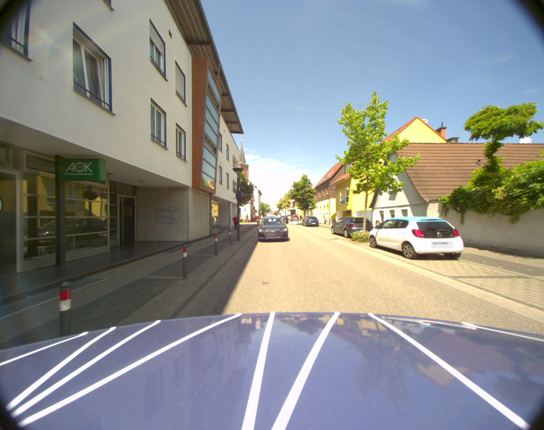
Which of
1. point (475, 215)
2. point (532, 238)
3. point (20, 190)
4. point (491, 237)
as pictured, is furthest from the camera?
point (475, 215)

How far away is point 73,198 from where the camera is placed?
662cm

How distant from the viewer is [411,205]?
40.9 feet

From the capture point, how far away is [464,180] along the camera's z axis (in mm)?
12085

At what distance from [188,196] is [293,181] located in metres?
21.4

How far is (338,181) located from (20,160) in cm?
2405

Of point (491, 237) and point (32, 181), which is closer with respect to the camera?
point (32, 181)

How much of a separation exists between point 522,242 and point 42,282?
1440 cm

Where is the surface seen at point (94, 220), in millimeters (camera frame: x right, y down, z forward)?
(-5946, 131, 6371)

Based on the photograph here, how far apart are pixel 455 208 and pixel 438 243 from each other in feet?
14.3

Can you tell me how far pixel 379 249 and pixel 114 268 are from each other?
33.7ft

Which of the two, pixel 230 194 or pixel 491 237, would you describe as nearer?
pixel 491 237

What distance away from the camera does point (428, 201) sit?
36.1ft

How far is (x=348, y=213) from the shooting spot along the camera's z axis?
28813 mm

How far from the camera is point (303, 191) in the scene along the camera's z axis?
2848 centimetres

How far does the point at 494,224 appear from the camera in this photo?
7.74m

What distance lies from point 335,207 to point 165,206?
24.2 meters

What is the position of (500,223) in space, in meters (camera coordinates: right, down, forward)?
(8.99, 0.27, 7.55)

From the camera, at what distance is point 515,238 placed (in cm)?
709

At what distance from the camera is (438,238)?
619cm

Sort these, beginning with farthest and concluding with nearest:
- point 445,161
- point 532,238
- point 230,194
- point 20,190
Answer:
1. point 230,194
2. point 445,161
3. point 532,238
4. point 20,190

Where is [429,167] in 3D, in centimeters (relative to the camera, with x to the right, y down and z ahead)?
(1043, -333, 1271)

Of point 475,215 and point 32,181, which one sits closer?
point 32,181
